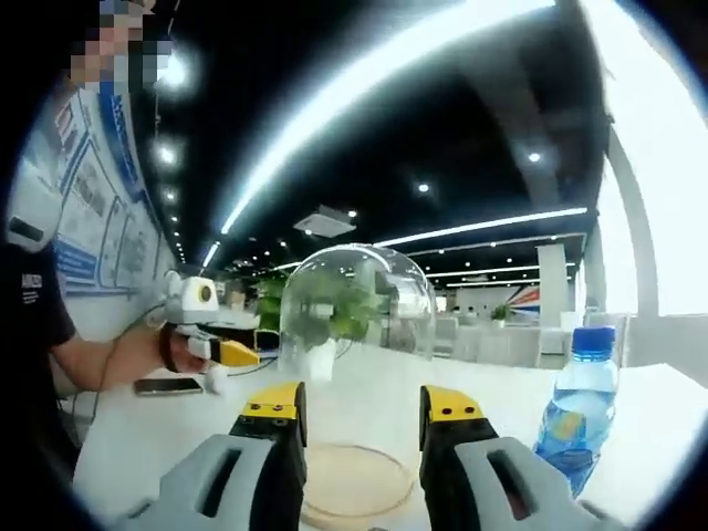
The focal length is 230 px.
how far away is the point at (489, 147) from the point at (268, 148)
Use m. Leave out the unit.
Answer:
2.688
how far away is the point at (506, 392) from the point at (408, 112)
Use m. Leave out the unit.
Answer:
2.437
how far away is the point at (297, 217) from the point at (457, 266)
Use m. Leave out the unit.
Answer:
3.704
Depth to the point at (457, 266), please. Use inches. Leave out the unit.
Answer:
204.4
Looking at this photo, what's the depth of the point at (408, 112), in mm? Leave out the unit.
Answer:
1944
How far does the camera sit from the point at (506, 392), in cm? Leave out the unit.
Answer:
50.4
